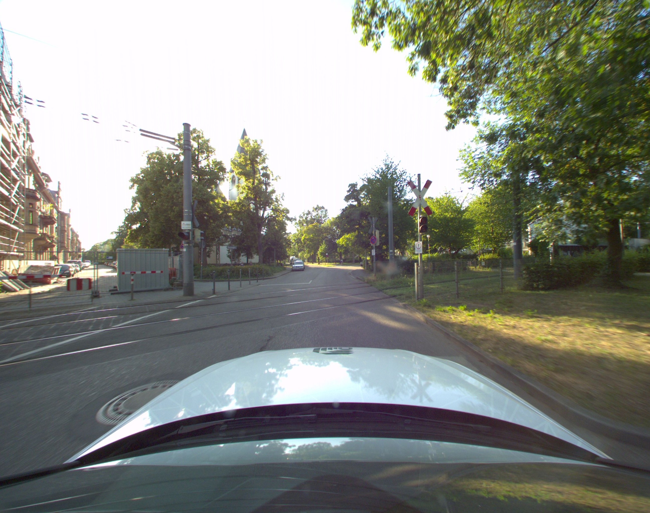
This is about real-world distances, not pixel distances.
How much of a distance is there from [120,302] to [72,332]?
450 cm

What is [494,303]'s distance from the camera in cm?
652

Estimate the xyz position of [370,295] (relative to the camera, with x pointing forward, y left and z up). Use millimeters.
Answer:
(9662, -1603, -1599)

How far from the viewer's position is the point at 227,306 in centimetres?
783

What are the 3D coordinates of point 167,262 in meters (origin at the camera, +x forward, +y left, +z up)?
(13.07, 8.70, -0.40)

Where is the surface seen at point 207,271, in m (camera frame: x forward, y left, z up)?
(20.04, 10.04, -1.35)

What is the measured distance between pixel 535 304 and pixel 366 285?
759 centimetres

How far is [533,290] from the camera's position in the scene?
985 centimetres

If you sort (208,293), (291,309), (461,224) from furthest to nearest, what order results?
1. (461,224)
2. (208,293)
3. (291,309)

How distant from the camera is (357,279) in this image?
18.0m

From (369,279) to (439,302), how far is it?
937cm

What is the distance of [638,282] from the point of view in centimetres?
1083

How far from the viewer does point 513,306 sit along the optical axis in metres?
6.42

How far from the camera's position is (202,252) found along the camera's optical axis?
54.4 m

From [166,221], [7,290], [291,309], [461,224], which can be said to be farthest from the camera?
[166,221]

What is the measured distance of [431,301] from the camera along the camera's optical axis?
756 centimetres

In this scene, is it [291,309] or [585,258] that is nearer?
[291,309]

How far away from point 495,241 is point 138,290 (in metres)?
34.9

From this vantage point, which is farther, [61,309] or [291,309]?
[61,309]

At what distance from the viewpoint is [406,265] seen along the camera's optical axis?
2031cm

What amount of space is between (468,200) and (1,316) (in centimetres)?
3869

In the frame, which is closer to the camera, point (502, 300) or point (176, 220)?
point (502, 300)

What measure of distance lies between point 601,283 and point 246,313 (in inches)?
494
